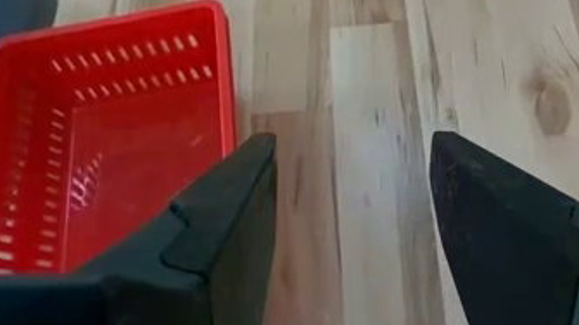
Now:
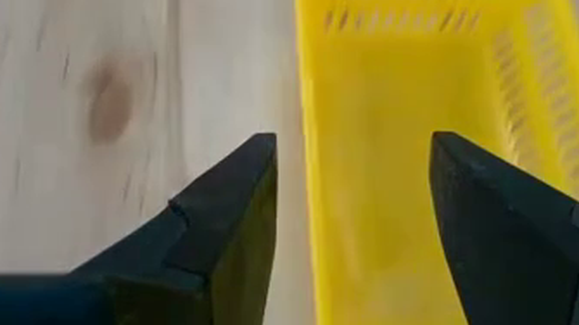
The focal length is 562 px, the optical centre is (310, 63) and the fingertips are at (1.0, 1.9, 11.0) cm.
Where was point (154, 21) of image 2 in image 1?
[566, 32]
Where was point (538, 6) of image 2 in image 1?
out of view
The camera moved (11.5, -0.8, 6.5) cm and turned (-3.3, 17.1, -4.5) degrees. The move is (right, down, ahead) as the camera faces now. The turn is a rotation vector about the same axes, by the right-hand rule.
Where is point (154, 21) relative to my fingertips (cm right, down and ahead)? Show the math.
Match in image 1: (566, 32)
Lens distortion: small
With the camera's turn undone = (566, 32) rotated by (3.3, -17.1, 4.5) degrees = (386, 15)
Disparity in x = 386 - 154 = 232 px
Pixels from centre = 386 - 310 = 76 px
Depth = (focal length * move right - pixels from centre * move ahead) / disparity = (562 * 11.5 - 76 * 6.5) / 232 = (6463 - 494) / 232 = 5969 / 232 = 25.7 cm
Right of the camera = (x - centre x) * depth / focal length = (154 - 310) * 25.7 / 562 = -7.1 cm
Down from the camera = (y - centre y) * depth / focal length = (21 - 63) * 25.7 / 562 = -1.9 cm
From the fingertips = (right, down, depth) - fingertips = (-7.1, -1.9, 25.7) - (1.0, 1.9, 11.0) = (-8.1, -3.8, 14.7) cm
If I closed now, would that point be between the fingertips? no
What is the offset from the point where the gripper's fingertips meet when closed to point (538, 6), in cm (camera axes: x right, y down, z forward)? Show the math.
Match in image 1: out of view, so can't triangulate
Estimated depth ≈ 24.1 cm
Right of the camera = (x - centre x) * depth / focal length = (538 - 310) * 24.1 / 562 = 9.8 cm
Down from the camera = (y - centre y) * depth / focal length = (6 - 63) * 24.1 / 562 = -2.4 cm
From the fingertips = (right, down, depth) - fingertips = (9.8, -2.4, 24.1) - (1.0, 1.9, 11.0) = (8.8, -4.3, 13.1) cm
If I closed now, would that point be between the fingertips? no
